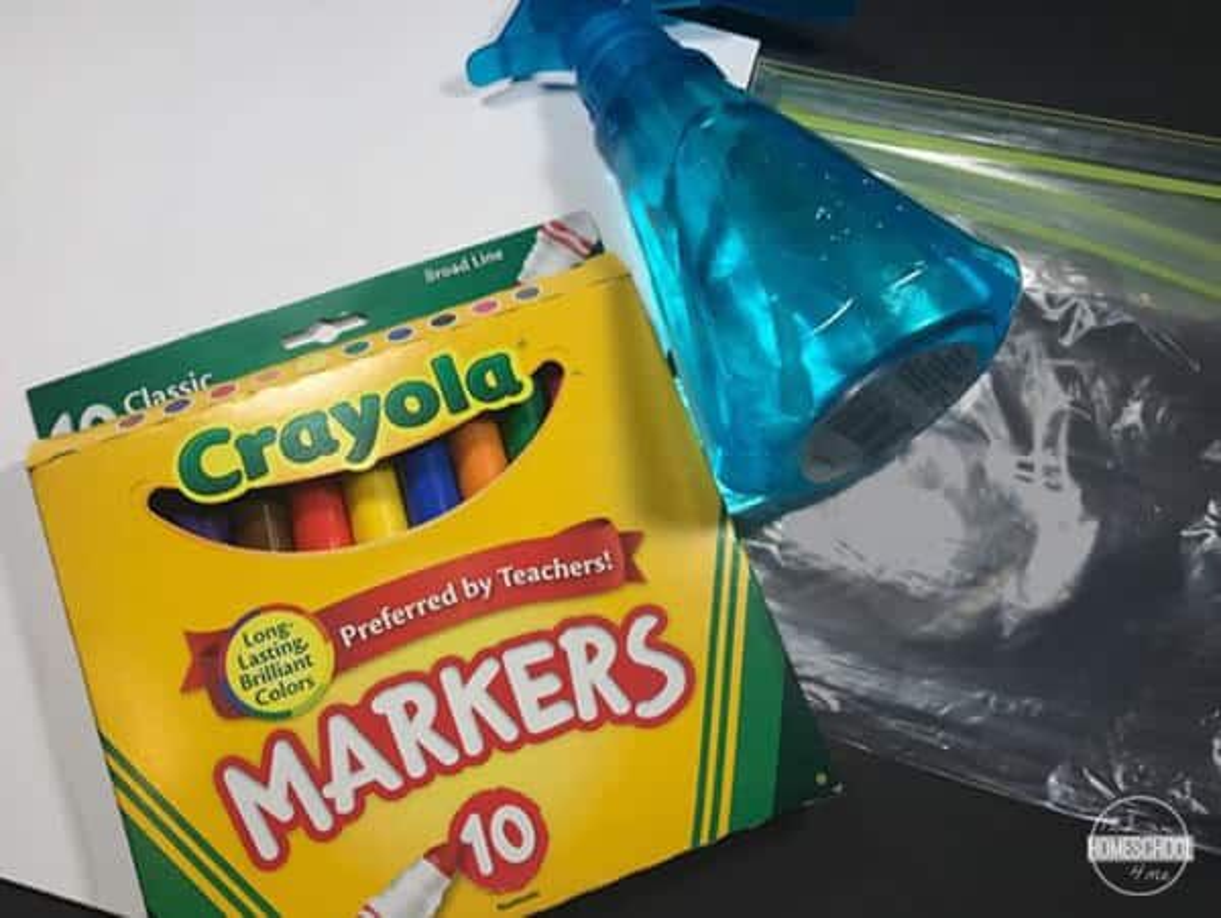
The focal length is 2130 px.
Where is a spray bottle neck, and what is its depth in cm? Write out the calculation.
Location: (625, 58)
Opposite edges: (572, 62), (707, 58)
Apparent span = sqrt((707 - 572)**2 + (62 - 58)**2) = 135 px
Real span ~ 3.2 cm
Distance = focal length * real span / apparent span = 2130 * 3.2 / 135 = 50.5 cm
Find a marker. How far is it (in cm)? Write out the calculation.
Location: (524, 418)
Opposite edges: (509, 461), (542, 373)
Apparent span = sqrt((542 - 509)**2 + (461 - 373)**2) = 94 px
Real span ~ 2.1 cm
Distance = focal length * real span / apparent span = 2130 * 2.1 / 94 = 47.6 cm
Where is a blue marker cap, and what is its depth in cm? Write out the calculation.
Location: (428, 481)
Opposite edges: (424, 444), (430, 518)
Apparent span = sqrt((430 - 424)**2 + (518 - 444)**2) = 74 px
Real span ~ 1.7 cm
Distance = focal length * real span / apparent span = 2130 * 1.7 / 74 = 48.9 cm
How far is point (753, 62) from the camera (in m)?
0.567
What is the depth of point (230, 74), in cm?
57.4
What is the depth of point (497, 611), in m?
0.476
